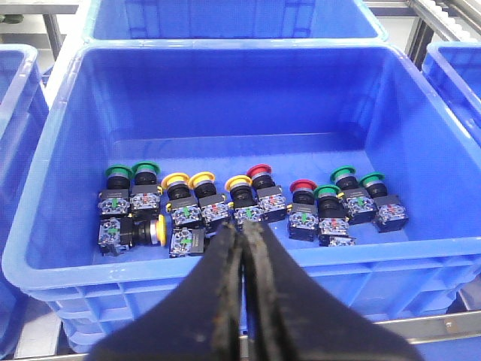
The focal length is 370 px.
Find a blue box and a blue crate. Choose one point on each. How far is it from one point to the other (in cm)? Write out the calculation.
Blue box: at (114, 19), depth ≈ 62.2 cm
Blue crate: at (308, 110), depth ≈ 57.5 cm
Offset across the image ≈ 35.3 cm
Depth offset = 62.2 - 57.5 = 4.7 cm
Straight-line distance = √(offset across the image² + depth offset²) = √(35.3² + 4.7²) = 35.6 cm
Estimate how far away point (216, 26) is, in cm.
76.4
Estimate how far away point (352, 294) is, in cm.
34.4
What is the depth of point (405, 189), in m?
0.491
